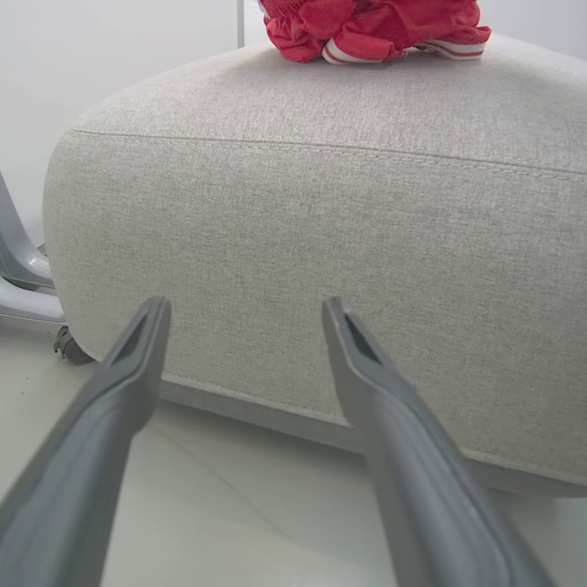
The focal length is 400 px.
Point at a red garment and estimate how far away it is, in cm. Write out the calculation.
Position in the image: (375, 27)
Opposite edges: (267, 31), (490, 31)
Size in the image = 490 − 267 = 223 px
Actual size ≈ 18.0 cm
Depth = focal length × actual size ÷ size in the image = 400 × 18.0 ÷ 223 = 32.3 cm
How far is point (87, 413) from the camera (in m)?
0.07
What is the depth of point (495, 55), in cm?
32.7
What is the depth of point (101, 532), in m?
0.07
